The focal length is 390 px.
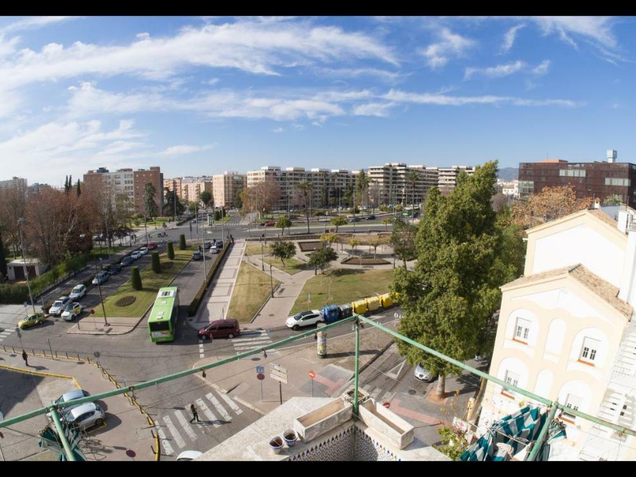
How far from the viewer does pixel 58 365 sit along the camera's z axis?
71.5 ft

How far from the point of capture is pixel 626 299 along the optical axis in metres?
12.9

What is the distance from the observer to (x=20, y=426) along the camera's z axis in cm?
1611

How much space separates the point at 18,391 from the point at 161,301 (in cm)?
862

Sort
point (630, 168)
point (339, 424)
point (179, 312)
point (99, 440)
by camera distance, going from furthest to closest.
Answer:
point (630, 168) > point (179, 312) > point (99, 440) > point (339, 424)

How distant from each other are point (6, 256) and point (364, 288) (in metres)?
42.6

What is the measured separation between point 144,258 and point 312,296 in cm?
2588

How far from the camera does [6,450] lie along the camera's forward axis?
14.4 meters

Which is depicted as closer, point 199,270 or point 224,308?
point 224,308

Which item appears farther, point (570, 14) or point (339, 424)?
point (339, 424)

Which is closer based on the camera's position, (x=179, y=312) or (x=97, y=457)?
(x=97, y=457)

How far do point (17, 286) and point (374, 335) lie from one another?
29.6 meters

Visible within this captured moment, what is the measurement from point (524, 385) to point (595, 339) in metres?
3.04

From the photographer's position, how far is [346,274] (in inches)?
1522

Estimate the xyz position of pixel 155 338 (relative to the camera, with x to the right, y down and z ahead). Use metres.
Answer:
(-9.75, 6.06, 24.00)

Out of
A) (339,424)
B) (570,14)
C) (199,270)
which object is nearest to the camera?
(570,14)

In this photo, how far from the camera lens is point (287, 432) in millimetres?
7109

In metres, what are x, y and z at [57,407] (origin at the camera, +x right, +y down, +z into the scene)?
(-3.72, 2.43, 5.76)

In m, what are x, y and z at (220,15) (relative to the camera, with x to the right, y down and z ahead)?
(-0.97, -2.26, 3.99)

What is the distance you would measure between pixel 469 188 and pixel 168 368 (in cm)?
1751

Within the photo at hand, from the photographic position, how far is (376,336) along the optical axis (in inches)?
972

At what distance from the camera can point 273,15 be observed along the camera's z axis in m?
3.97

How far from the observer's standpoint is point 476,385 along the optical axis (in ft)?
61.5
